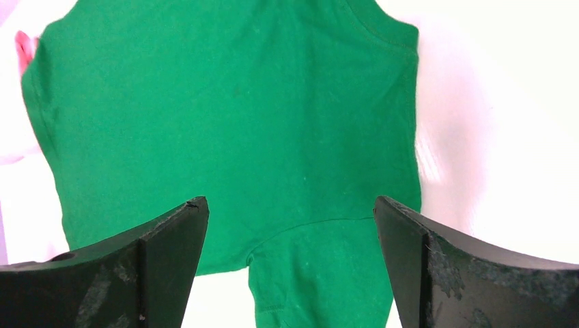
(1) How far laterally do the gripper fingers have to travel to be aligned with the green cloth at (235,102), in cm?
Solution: 6.4 cm left
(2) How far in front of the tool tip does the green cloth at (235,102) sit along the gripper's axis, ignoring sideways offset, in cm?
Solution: 19.0 cm
